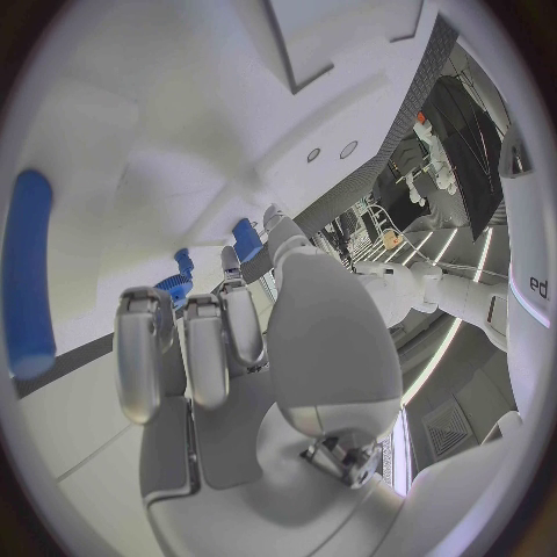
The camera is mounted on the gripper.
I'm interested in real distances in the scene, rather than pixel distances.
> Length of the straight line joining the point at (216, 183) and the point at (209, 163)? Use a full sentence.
distance from the point at (216, 183) to the point at (209, 163) is roughly 1.7 cm
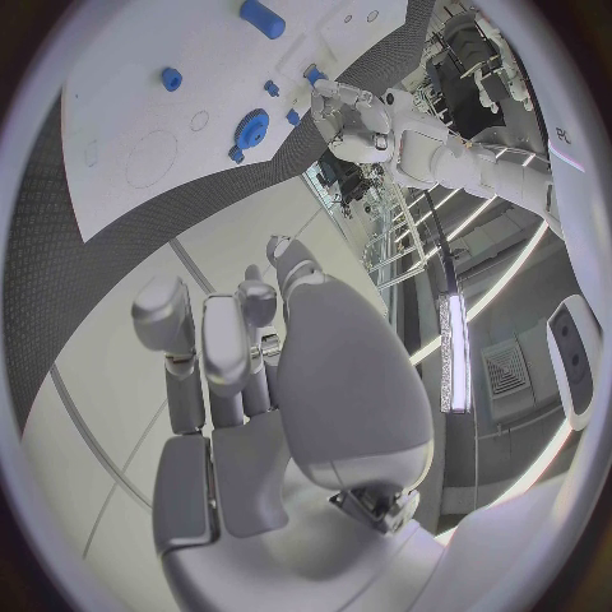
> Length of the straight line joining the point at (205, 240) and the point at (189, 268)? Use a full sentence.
distance from the point at (205, 240) to the point at (189, 268) is roughly 18.0 cm
